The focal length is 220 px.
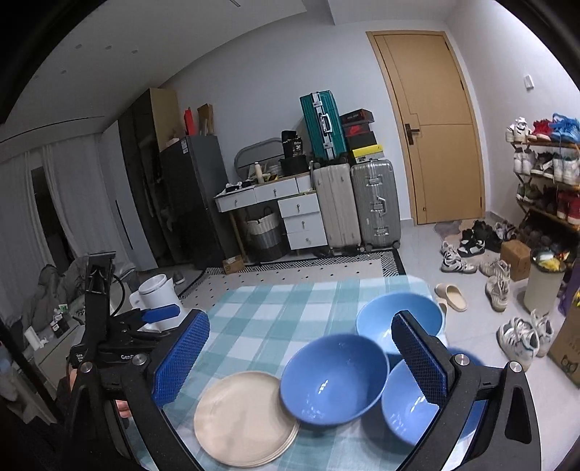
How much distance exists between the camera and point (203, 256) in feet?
8.57

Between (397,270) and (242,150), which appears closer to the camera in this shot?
(397,270)

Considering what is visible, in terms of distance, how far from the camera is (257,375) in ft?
1.39

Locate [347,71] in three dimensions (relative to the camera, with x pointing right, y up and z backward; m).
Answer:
(0.524, 2.007, -1.884)

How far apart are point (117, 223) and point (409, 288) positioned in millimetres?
4137

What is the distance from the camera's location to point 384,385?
0.893 ft

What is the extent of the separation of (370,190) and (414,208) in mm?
922

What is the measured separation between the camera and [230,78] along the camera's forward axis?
2148 mm

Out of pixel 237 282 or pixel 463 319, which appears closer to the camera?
pixel 463 319

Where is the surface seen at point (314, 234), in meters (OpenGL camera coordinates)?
(0.125, 0.141, -2.199)

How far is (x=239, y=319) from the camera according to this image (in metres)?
0.70

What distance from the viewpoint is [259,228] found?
7.554ft

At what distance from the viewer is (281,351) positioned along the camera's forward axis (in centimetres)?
52.7

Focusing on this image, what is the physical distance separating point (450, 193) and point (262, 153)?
2298mm

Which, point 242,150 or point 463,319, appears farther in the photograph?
point 242,150

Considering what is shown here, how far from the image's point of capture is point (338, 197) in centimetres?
196.7

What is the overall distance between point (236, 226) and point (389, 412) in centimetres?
248.4
